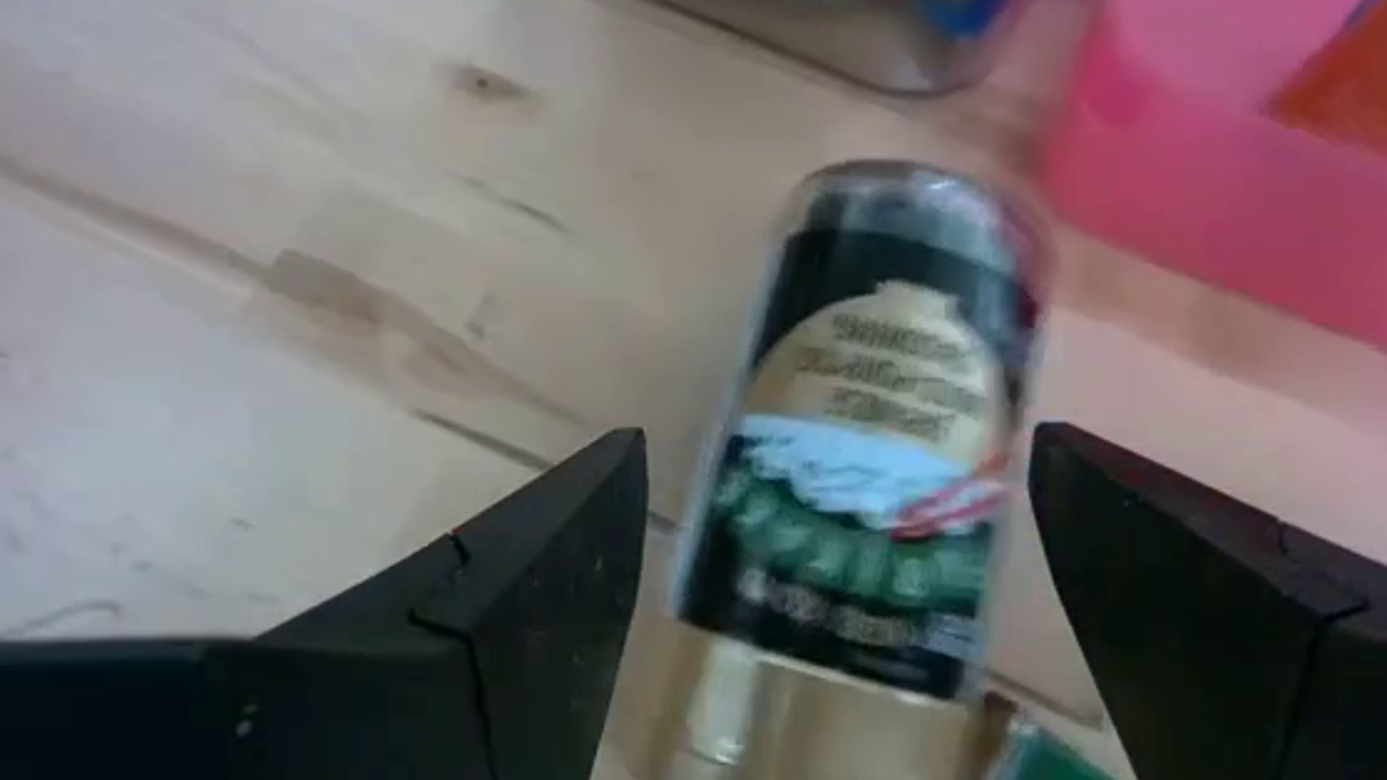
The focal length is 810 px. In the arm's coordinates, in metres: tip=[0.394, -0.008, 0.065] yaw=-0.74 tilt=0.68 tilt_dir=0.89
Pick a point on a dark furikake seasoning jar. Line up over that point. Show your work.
Dark furikake seasoning jar: pixel (838, 547)
Spot straight below the gripper: (852, 501)
Offset right in the image ~ -0.002 m
Offset up in the image ~ -0.008 m
Image right, in the arm's axes = (cos(yaw), sin(yaw)) = (cos(-0.74), sin(-0.74)) = (0.738, -0.674)
Image up, in the arm's axes = (-sin(yaw), cos(yaw)) = (0.674, 0.738)
Move = offset right * image right + offset up * image up = -0.002 * (0.738, -0.674) + (-0.008) * (0.674, 0.738) = (-0.007, -0.005) m
Target = tip + move = (0.394, -0.008) + (-0.007, -0.005) = (0.387, -0.013) m
Length of the move = sqrt((-0.007)**2 + (-0.005)**2) = 0.009 m
Lined up before moving (within 0.02 m)? 0.009 < 0.02, so yes
